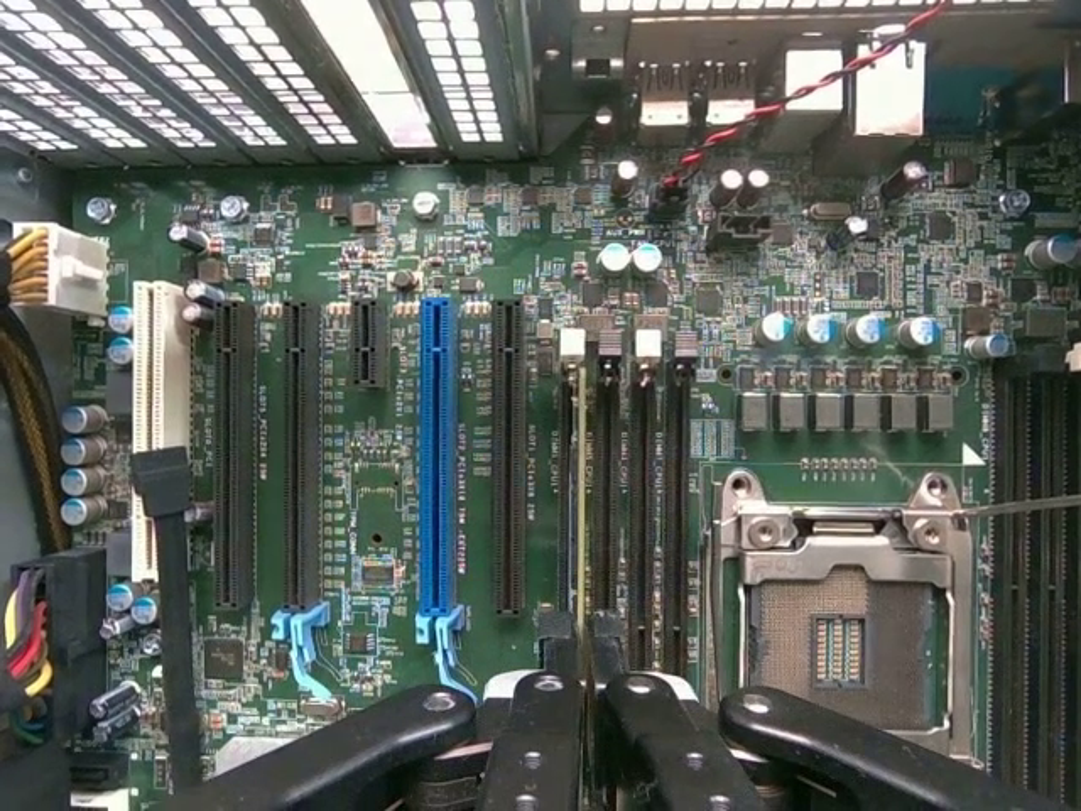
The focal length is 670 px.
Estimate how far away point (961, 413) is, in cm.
19.1
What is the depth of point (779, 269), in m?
0.194
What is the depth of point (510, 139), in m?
0.184
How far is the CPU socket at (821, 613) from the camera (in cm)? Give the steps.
Real span ~ 7.5 cm
Edges: (711, 611), (971, 616)
Span in pixels = sqrt((971 - 711)**2 + (616 - 611)**2) = 260 px
Distance from the camera = focal length * real span / span in pixels = 670 * 7.5 / 260 = 19.3 cm
